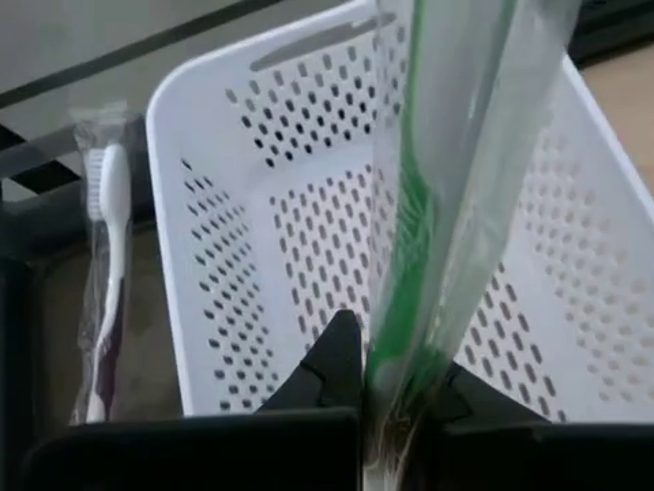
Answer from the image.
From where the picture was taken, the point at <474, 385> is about 6.8cm away.
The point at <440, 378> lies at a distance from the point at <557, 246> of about 13.3cm.
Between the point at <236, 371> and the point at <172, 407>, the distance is 8.2cm.
